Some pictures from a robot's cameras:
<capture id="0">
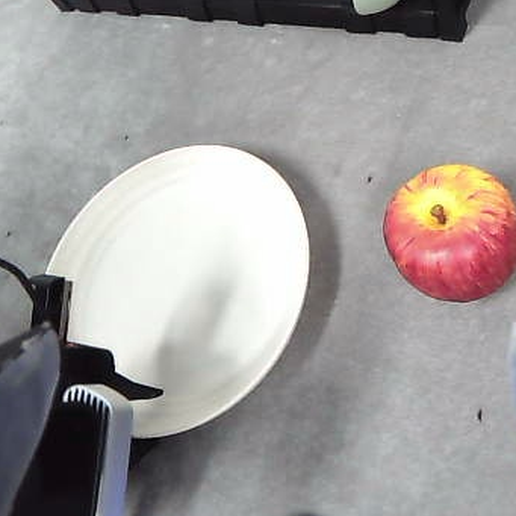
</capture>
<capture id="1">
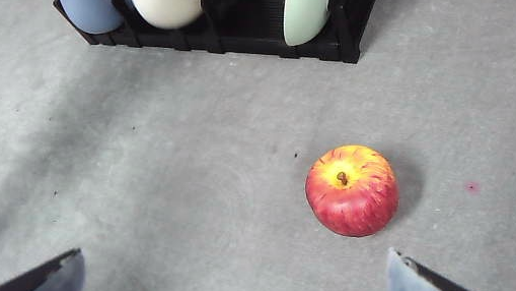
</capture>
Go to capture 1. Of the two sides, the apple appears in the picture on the right.
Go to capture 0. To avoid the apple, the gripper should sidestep left.
